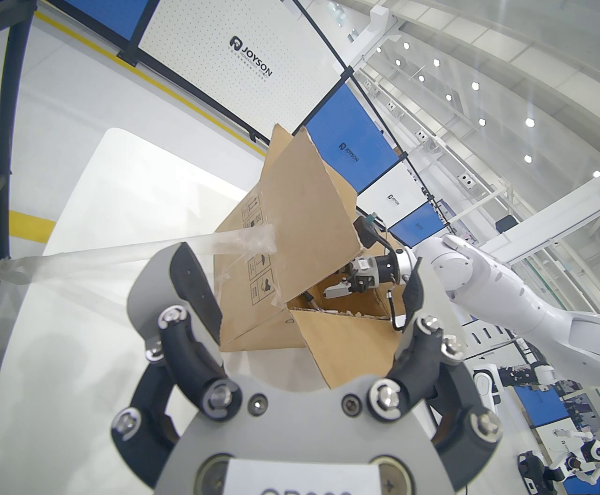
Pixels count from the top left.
The spot at (256,117) vs the spot at (61,346): how much deeper into the scene is the first?
A. 1.1 meters B. 2.0 meters
B
Judging from the image, how far is the spot at (61,346) from the spot at (272,112)?
A. 0.7 meters B. 2.5 meters C. 1.3 meters
B
Which is closer to the camera if you compare the spot at (373,145) and the spot at (481,180)?
A. the spot at (481,180) B. the spot at (373,145)
B
